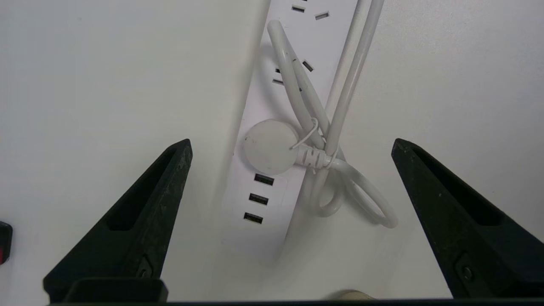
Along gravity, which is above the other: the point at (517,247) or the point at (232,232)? the point at (517,247)
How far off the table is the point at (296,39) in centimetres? approximately 3.1 cm
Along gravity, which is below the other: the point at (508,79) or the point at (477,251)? the point at (508,79)
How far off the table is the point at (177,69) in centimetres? approximately 0.0 cm
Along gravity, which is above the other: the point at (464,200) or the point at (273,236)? the point at (464,200)
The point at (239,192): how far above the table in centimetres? approximately 3.1 cm
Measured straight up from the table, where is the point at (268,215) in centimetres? approximately 3.1 cm
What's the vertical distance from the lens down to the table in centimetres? approximately 20.2 cm
